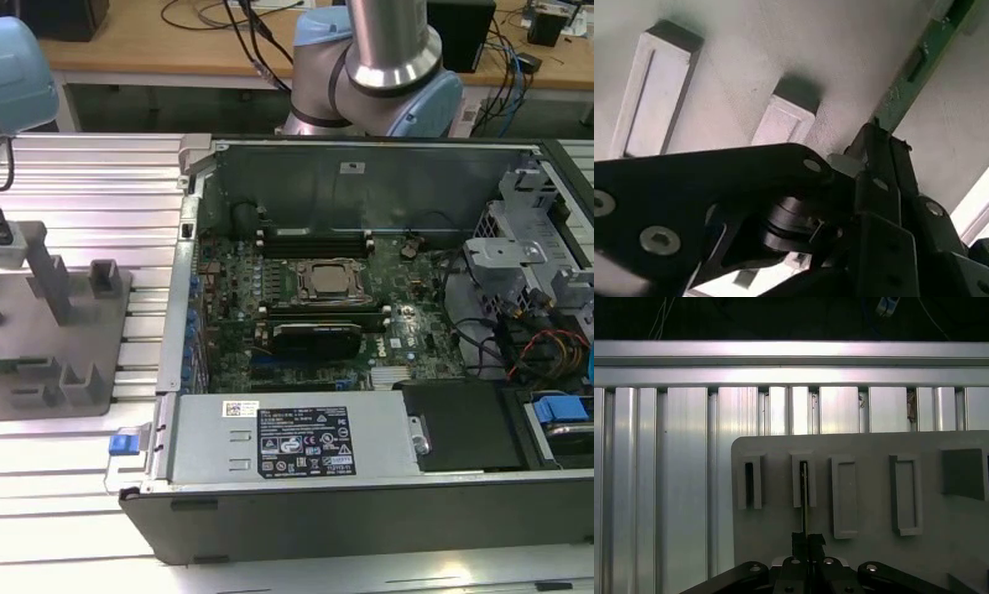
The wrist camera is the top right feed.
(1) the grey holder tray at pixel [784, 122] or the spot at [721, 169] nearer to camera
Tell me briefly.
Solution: The spot at [721, 169] is closer to the camera.
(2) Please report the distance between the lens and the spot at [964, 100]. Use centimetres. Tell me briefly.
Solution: It's 16.5 cm away.
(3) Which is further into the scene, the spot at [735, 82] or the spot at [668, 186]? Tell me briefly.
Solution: That would be the spot at [735, 82].
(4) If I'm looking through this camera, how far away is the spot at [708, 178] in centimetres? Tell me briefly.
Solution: 9.6 cm or so.
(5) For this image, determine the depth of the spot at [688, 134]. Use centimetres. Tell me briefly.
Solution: Its depth is about 19.0 cm.
